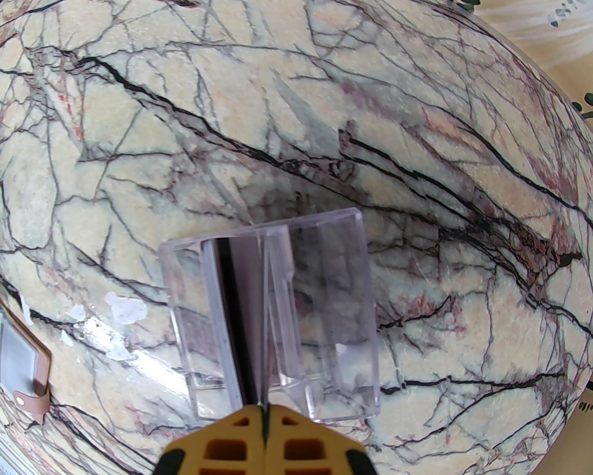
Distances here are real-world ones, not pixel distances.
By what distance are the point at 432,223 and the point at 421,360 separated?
96mm

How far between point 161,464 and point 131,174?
0.20 metres

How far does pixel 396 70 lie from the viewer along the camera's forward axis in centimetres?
19.1

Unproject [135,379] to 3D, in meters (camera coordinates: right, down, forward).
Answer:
(-0.101, 0.106, 0.204)

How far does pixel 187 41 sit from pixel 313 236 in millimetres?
181

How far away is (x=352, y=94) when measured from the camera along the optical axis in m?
0.19

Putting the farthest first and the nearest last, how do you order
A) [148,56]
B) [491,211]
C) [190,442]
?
[148,56] → [491,211] → [190,442]

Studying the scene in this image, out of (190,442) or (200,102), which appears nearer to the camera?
(190,442)

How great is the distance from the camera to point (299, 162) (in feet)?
0.64

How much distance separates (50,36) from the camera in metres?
0.22

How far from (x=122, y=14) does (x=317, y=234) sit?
0.28 m

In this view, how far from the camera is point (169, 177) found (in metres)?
0.20

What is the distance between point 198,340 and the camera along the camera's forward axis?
0.20m

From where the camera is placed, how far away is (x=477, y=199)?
0.19 meters

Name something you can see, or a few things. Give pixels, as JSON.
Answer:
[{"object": "clear plastic box", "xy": [333, 297]}, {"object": "black credit card", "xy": [239, 324]}]

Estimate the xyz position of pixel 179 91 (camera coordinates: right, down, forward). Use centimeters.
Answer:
(-6.5, -10.9, 20.3)

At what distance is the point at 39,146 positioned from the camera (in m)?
0.21

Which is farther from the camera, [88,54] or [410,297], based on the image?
[88,54]
